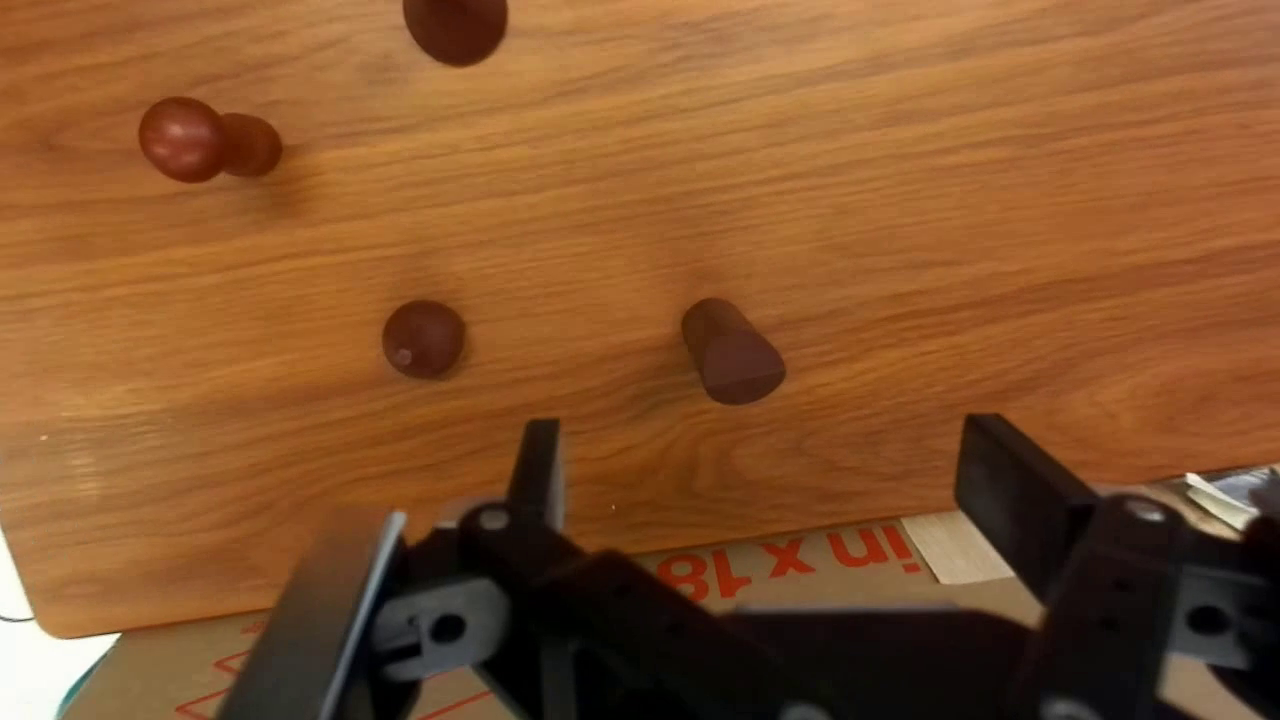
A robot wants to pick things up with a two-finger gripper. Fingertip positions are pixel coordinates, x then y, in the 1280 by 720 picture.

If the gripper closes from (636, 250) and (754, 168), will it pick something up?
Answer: No

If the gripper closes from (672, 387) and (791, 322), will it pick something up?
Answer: Yes

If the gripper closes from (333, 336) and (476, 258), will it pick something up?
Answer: No

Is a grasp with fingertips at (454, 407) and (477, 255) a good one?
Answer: No

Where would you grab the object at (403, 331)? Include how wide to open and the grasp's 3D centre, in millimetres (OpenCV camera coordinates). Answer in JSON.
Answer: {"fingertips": [[384, 286], [469, 383]], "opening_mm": 54, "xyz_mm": [-91, -11, 312]}

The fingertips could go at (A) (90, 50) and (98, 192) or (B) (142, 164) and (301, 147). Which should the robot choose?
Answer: B

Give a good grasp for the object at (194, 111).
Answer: [[214, 70], [222, 210]]

